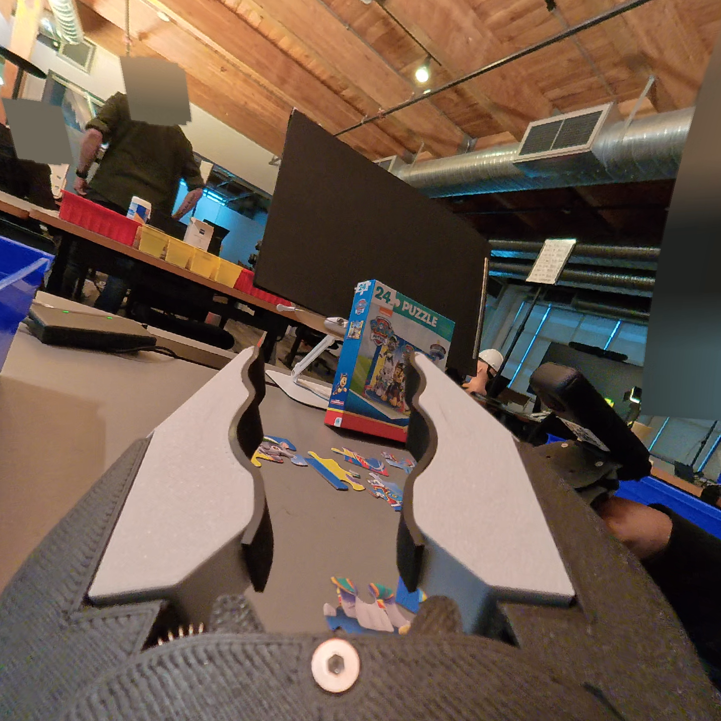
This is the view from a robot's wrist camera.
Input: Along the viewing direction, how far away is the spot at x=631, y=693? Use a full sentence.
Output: The spot at x=631, y=693 has a depth from the camera of 4.9 cm.
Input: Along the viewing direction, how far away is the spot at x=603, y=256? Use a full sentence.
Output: The spot at x=603, y=256 has a depth from the camera of 512.2 cm.
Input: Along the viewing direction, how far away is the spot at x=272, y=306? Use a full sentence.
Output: The spot at x=272, y=306 has a depth from the camera of 189.4 cm.
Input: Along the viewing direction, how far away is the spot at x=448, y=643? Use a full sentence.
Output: The spot at x=448, y=643 has a depth from the camera of 5.0 cm.
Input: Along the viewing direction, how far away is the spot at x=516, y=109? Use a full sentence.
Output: The spot at x=516, y=109 has a depth from the camera of 400.8 cm.
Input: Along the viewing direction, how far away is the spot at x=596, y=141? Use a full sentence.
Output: The spot at x=596, y=141 has a depth from the camera of 302.7 cm.
